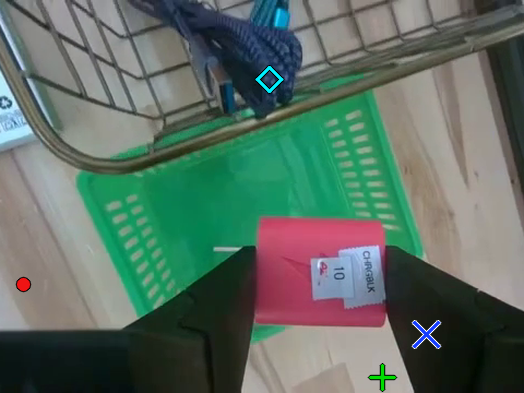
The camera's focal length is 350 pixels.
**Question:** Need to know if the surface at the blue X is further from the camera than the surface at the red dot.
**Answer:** No

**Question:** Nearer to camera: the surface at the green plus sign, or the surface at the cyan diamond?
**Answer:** The surface at the cyan diamond

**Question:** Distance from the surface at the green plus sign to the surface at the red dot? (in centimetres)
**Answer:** 24.2 centimetres

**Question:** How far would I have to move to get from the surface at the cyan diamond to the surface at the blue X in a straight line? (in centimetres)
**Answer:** 7.6 centimetres

